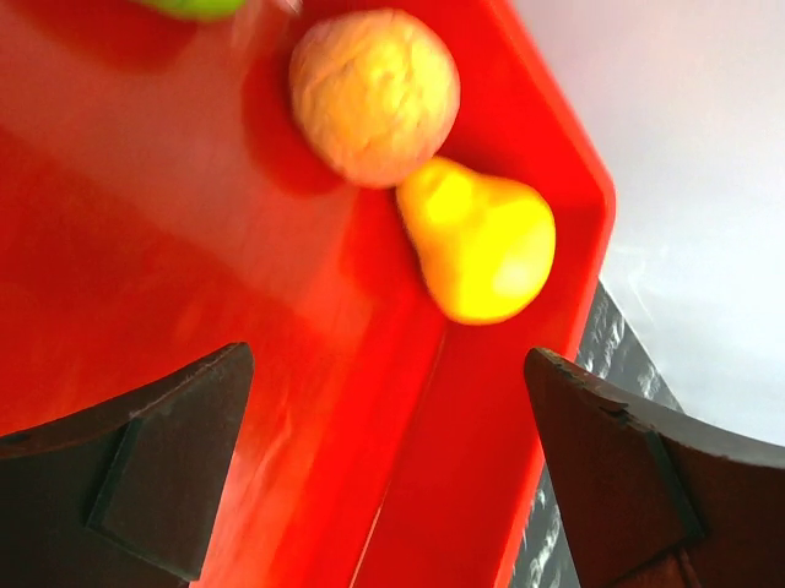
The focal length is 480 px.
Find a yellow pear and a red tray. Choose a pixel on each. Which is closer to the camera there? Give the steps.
Yellow pear: at (481, 229), depth ~ 23.0 cm
Red tray: at (176, 227), depth ~ 17.8 cm
Comparison: 17.8 < 23.0
Closer: red tray
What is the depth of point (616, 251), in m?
0.40
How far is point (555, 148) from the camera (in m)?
0.24
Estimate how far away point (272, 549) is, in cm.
21.8
